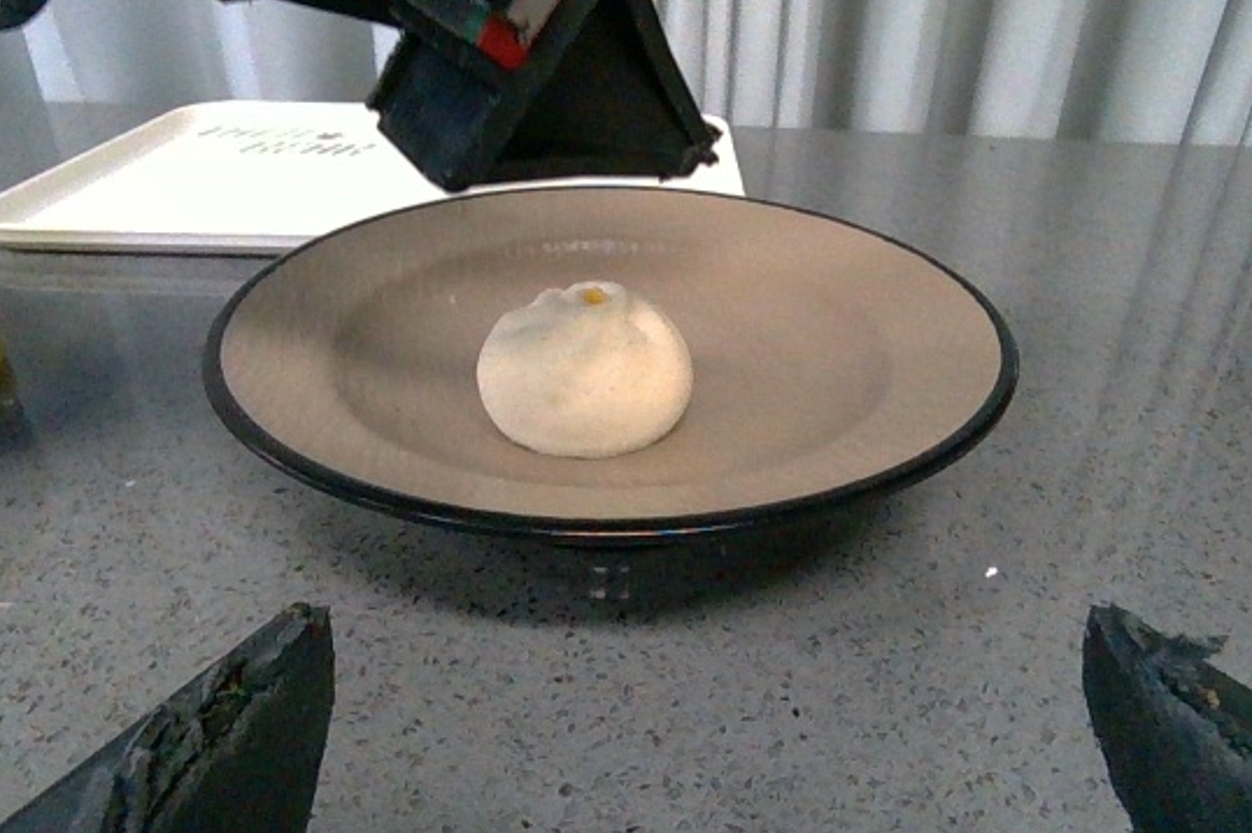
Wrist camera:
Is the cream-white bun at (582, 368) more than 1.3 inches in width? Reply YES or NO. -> YES.
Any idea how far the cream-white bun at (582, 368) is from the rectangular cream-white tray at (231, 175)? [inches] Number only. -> 16.1
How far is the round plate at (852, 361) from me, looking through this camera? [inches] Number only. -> 11.0
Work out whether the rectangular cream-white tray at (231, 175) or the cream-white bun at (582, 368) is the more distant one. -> rectangular cream-white tray
